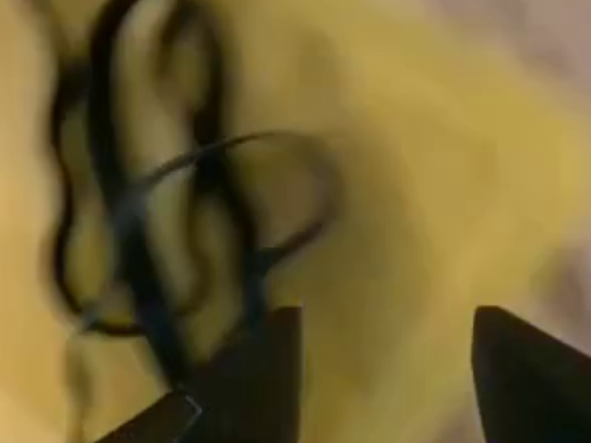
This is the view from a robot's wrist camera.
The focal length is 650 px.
Range to the spot at pixel (76, 236)?
=> Around 8.9 inches.
Depth to the spot at pixel (272, 4), please.
=> Around 8.5 inches.
What's the distance to the spot at pixel (252, 320) from the camera position?
=> Around 8.5 inches.
Need depth of the spot at pixel (22, 322) from the camera.
=> Around 9.2 inches.
Tell me the distance between the camera and the spot at pixel (306, 40).
=> Around 8.5 inches.
Are the camera and the spot at pixel (302, 88) more than 20 inches apart? Write 1 for yes and 0 for no.
=> 0
